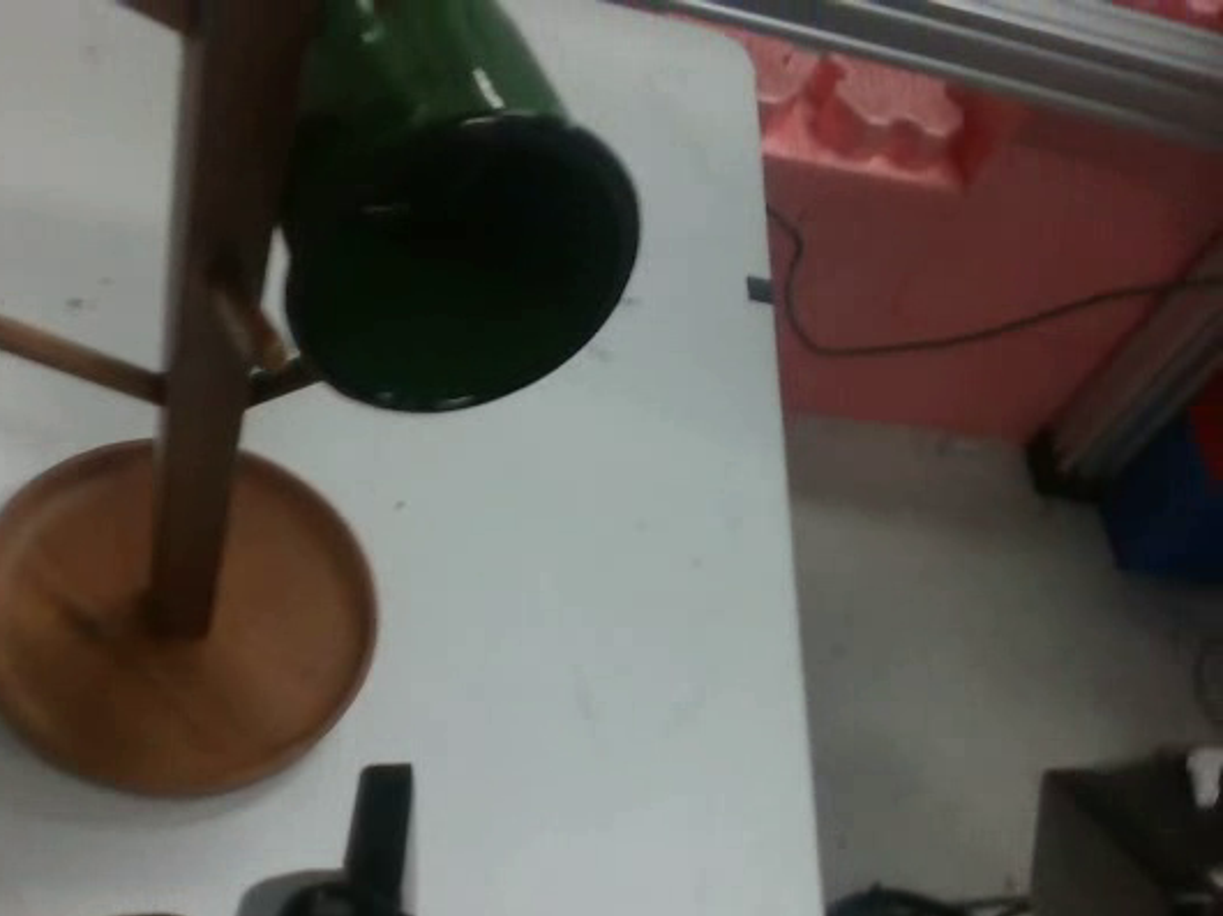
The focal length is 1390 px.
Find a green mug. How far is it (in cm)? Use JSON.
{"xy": [451, 229], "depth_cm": 40.6}
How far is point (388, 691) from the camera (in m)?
0.546
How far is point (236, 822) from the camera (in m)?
0.502
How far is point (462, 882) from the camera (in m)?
0.510
